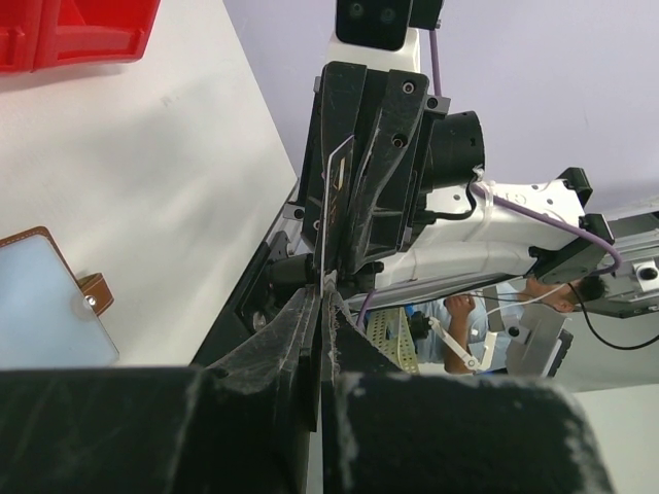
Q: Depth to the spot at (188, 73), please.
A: 0.472 meters
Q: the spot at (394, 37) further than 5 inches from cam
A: Yep
